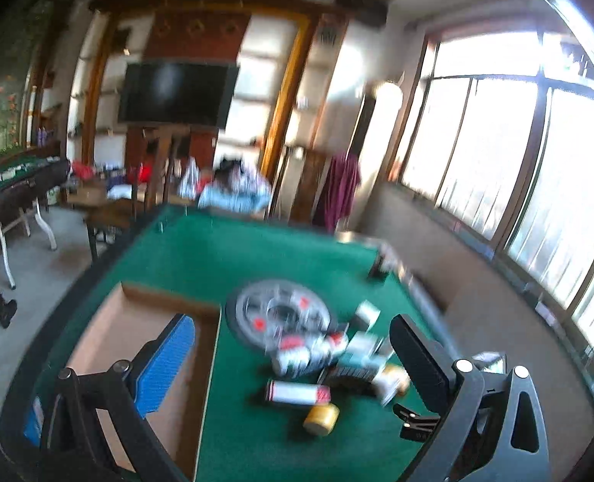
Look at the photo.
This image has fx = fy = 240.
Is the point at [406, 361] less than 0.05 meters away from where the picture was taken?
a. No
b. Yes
a.
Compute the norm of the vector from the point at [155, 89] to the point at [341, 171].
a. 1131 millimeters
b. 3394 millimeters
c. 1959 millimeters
c.
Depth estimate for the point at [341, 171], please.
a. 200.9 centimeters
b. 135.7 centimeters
b.
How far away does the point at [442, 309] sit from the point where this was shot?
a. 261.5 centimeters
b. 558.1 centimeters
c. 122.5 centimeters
c.
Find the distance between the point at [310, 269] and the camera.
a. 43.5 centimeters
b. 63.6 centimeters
b.
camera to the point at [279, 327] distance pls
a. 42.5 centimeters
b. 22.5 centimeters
a.
